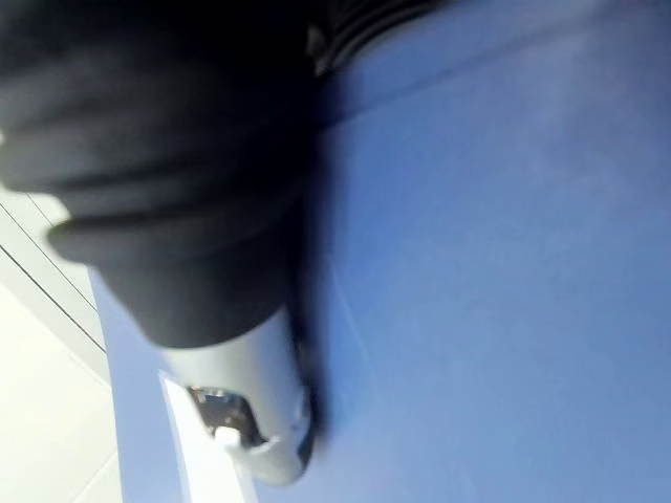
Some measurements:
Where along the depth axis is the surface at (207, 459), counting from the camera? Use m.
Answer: 0.203 metres
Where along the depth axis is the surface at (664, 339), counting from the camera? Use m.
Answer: 0.084 metres
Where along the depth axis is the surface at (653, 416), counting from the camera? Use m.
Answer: 0.088 metres
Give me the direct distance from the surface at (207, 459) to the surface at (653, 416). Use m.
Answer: 0.221 metres
